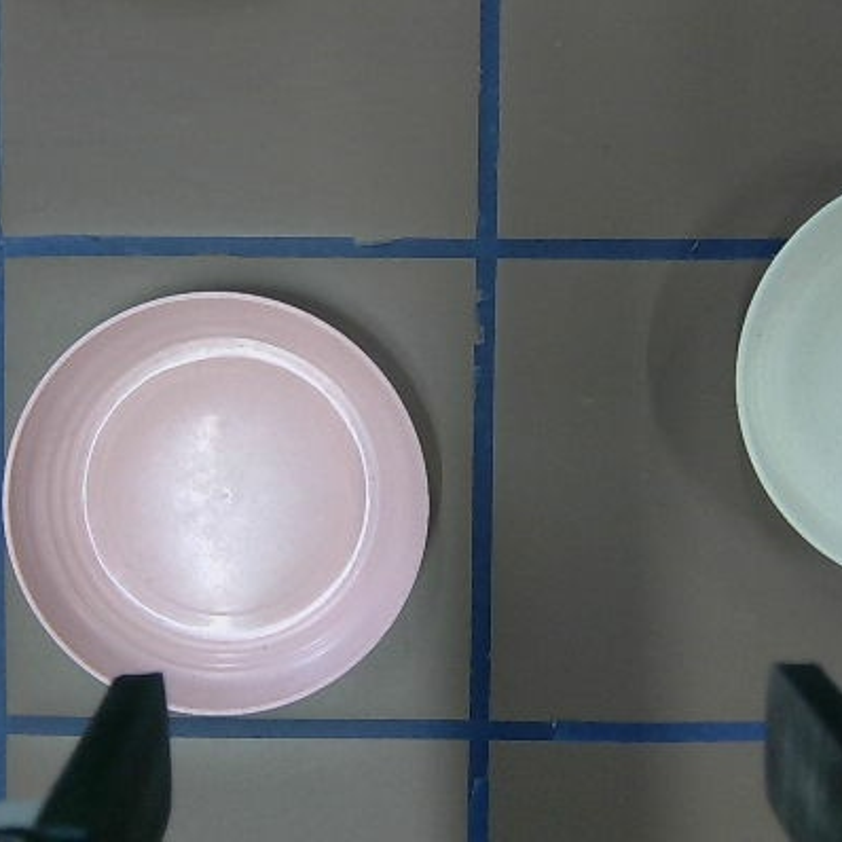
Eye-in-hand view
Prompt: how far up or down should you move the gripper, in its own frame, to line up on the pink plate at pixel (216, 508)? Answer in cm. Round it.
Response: 6 centimetres down

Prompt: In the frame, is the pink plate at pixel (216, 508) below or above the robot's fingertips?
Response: above

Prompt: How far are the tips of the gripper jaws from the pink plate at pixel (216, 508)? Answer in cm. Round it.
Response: approximately 34 centimetres

